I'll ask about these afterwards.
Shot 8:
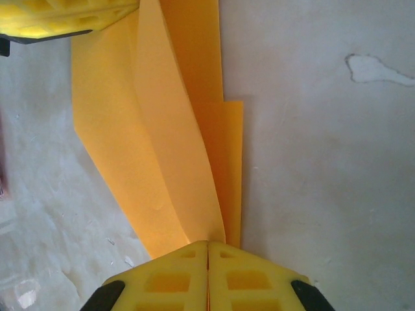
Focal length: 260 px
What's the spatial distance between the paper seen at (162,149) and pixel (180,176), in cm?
1.3

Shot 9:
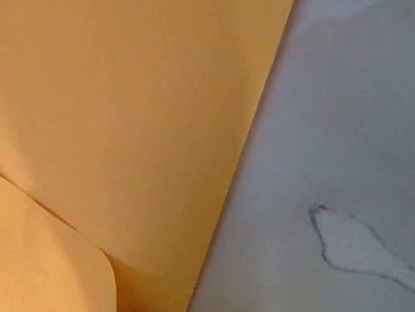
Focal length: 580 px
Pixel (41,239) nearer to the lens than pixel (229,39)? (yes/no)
No.

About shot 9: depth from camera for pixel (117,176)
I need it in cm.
9.2

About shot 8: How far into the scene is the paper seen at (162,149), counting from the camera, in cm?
10.1

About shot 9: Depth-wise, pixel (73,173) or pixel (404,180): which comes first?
pixel (404,180)

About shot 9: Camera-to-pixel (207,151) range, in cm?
8.3

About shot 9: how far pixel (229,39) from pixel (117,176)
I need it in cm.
2.9

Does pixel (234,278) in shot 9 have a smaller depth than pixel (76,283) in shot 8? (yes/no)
Yes.

